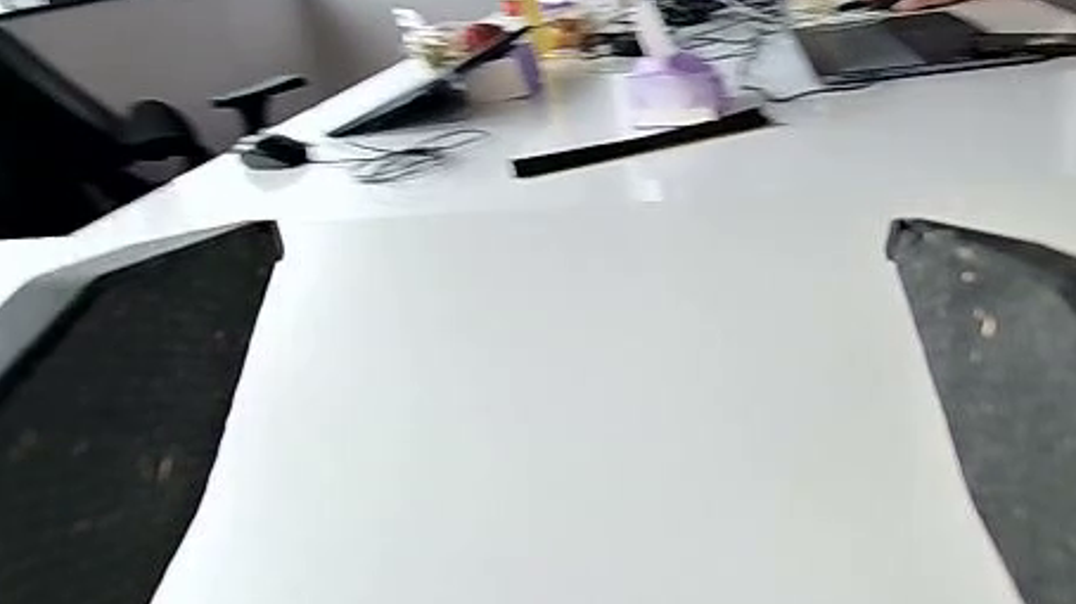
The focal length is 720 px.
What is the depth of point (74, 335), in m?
0.061
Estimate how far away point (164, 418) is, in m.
0.071
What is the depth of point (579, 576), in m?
0.274
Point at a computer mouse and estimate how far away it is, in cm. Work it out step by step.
Position in the image: (269, 152)
Edge pixels: (238, 152), (306, 152)
Apparent span = 306 - 238 = 68 px
Actual span ~ 7.6 cm
Distance = focal length * actual span / apparent span = 720 * 7.6 / 68 = 80.5 cm
